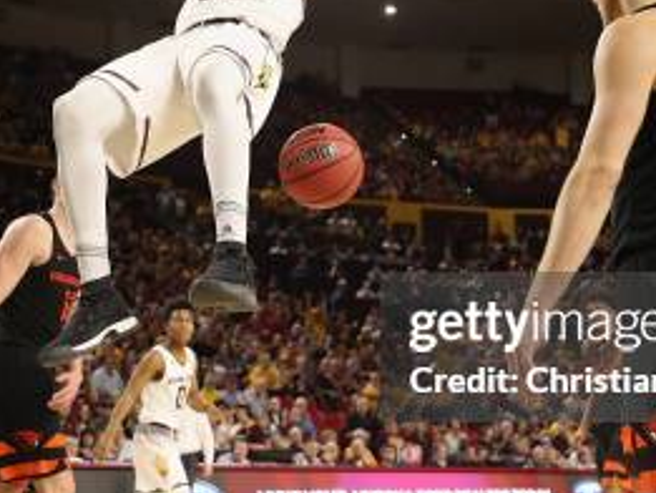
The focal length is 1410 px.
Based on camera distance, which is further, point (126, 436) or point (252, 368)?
point (252, 368)

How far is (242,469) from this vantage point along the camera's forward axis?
47.6ft

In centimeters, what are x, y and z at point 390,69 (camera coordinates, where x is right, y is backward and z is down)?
(151, -3389, -426)

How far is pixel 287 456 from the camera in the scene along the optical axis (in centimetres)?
1649

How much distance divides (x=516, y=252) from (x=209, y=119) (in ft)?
83.1

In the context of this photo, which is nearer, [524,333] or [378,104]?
[524,333]

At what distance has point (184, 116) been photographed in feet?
14.7

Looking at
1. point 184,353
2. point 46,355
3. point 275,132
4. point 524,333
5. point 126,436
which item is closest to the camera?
point 524,333

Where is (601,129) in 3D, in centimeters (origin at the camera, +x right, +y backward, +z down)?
(62, -325, -27)

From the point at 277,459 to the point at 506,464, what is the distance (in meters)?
3.49

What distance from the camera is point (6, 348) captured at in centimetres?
627

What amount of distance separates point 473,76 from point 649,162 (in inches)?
1239

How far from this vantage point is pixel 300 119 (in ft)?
98.8

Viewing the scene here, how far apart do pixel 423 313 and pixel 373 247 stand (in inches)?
116

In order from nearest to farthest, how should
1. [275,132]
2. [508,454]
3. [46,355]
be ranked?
[46,355] < [508,454] < [275,132]

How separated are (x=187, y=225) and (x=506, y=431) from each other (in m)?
8.27

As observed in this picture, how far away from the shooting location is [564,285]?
3.18m

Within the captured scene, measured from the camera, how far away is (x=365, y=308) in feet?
84.2

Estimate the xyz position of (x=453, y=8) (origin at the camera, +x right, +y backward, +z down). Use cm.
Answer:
(272, -3057, -515)

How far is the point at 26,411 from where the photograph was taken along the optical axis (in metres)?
6.17

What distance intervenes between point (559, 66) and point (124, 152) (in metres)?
31.2

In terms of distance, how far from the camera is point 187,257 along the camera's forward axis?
24.2 m
